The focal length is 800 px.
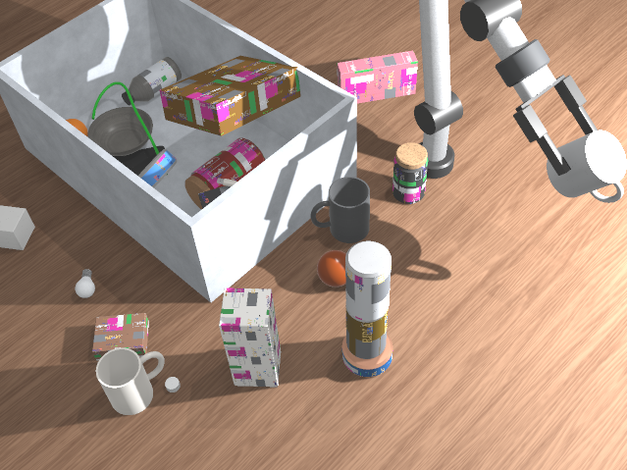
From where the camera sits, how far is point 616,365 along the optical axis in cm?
132.8

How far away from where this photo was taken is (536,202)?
5.095 ft

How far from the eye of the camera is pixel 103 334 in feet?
4.505

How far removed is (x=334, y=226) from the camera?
58.78 inches

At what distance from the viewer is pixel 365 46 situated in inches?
73.62

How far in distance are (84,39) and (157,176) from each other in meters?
0.379

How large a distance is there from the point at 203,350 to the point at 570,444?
619mm

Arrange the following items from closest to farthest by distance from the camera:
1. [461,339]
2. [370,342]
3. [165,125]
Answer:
[370,342]
[461,339]
[165,125]

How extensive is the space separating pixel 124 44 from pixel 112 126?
0.616 feet

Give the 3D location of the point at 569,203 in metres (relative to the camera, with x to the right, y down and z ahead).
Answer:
(0.496, -0.061, 1.548)

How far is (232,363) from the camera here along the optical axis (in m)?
1.274

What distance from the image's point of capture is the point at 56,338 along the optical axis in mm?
1408

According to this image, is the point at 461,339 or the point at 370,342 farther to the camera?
the point at 461,339

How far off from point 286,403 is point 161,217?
1.233 feet

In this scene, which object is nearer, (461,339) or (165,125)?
(461,339)

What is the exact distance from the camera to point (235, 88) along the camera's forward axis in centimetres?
142.6

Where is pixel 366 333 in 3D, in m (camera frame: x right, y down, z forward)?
(0.083, 0.154, 1.247)
